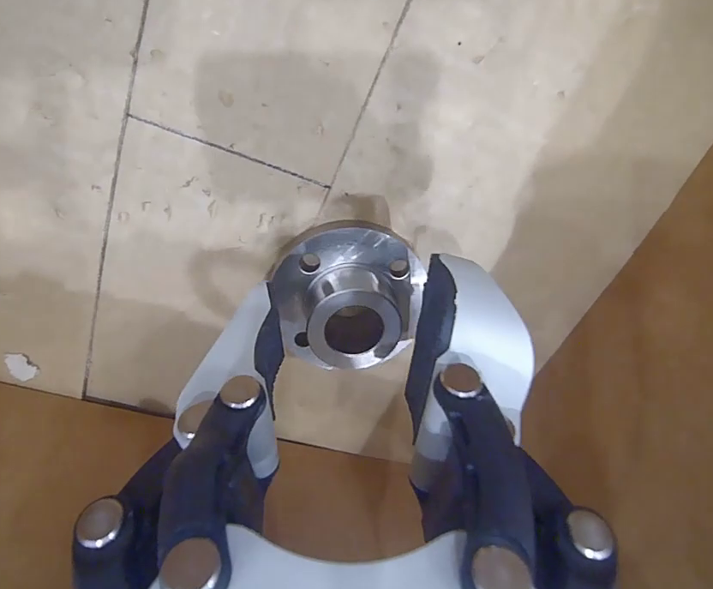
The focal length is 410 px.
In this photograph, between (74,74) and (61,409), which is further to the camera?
(61,409)

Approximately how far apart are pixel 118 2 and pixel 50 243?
7.2 cm

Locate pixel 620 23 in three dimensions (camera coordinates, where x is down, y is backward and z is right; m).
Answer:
(-0.078, -0.113, 0.076)

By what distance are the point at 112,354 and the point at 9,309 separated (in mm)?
35

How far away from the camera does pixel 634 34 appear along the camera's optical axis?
11.5 centimetres

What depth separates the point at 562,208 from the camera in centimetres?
14.1

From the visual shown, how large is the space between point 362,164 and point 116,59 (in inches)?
2.78

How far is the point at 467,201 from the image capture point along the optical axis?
13.5 centimetres

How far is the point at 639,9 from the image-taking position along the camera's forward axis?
11.1 cm

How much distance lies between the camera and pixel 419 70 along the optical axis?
0.11 metres

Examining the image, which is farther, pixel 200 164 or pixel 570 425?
pixel 570 425

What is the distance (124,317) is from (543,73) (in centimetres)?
15.6

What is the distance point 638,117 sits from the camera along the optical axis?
0.418 feet

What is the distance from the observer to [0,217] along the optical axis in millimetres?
118

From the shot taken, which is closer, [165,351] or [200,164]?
[200,164]

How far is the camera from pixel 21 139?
0.355 ft

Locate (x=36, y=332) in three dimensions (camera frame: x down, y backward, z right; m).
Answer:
(0.013, -0.139, -0.111)
